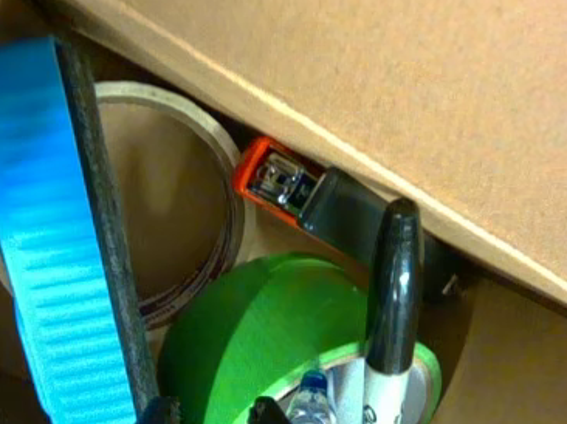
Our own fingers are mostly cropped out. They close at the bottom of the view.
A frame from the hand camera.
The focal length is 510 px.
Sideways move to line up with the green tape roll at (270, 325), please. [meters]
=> About 0.015 meters right, I think.
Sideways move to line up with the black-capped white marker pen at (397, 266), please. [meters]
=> About 0.043 meters right, I think.
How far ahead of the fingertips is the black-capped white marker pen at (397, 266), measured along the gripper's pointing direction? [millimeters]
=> 34 millimeters ahead.
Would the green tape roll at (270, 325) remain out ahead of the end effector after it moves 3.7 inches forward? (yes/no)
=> no
